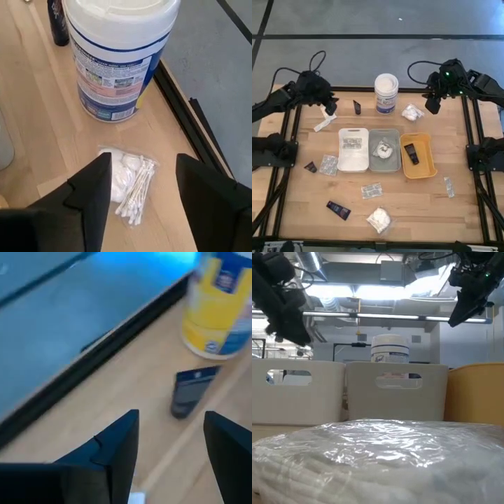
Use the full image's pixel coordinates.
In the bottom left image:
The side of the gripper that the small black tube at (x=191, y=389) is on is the right.
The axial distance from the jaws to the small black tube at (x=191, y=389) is 12.0 centimetres.
